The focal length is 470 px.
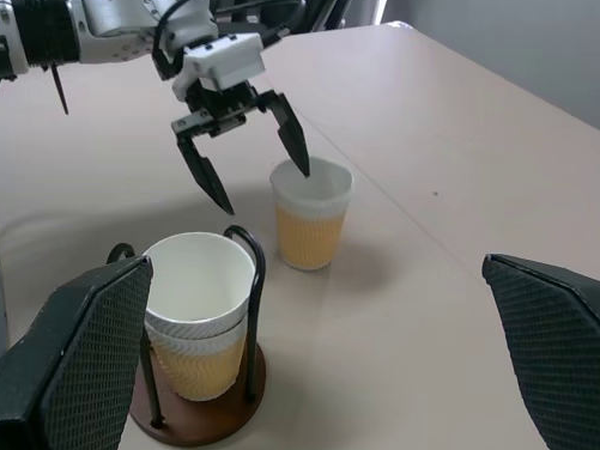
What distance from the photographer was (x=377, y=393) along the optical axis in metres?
0.349

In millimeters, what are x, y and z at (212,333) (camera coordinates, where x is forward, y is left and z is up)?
(259, 48, -60)

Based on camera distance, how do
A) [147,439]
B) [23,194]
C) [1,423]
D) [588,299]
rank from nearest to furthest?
[1,423] < [588,299] < [147,439] < [23,194]

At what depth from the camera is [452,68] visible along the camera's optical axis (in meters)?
0.849

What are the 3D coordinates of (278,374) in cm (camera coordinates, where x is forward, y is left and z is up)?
(35.1, 1.6, -11.0)

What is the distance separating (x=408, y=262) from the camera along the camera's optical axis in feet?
1.499

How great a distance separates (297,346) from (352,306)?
64mm

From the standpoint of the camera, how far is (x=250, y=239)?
287 millimetres

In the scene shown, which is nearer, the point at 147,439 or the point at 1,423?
the point at 1,423

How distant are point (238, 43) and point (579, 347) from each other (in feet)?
1.010

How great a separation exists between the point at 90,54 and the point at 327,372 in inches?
12.23

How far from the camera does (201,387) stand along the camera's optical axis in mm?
304

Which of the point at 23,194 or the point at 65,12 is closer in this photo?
the point at 65,12

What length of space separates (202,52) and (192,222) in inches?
7.08

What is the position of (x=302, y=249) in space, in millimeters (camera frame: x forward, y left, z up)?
(414, -2, -22)

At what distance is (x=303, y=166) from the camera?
403 millimetres

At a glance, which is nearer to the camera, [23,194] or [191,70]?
[191,70]

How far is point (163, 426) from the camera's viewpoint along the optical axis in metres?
0.306

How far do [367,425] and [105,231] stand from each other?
28.8 cm

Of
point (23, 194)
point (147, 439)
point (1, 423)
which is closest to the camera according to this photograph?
point (1, 423)

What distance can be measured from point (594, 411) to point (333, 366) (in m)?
0.300

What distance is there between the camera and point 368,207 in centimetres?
51.3

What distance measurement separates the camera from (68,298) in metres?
0.074
